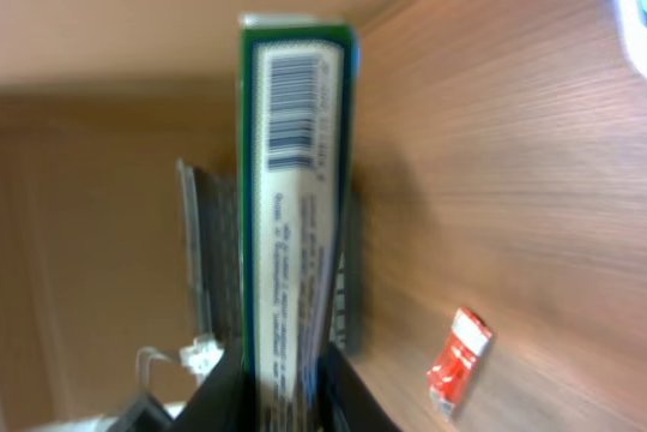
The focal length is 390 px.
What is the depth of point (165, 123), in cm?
87.7
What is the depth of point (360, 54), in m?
0.582
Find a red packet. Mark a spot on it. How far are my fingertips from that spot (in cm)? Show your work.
Where the fingertips would meet: at (284, 358), depth ≈ 9.5 cm
Red packet: at (449, 373), depth ≈ 44.2 cm
Forward = object depth - fingertip depth = 44.2 - 9.5 = 34.7 cm
Right of the fingertips ≈ 18.9 cm
Down from the fingertips ≈ 14.7 cm
Distance = √(forward² + right² + down²) = √(34.7² + 18.9² + 14.7²) = 42.2 cm
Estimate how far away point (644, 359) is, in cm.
26.2
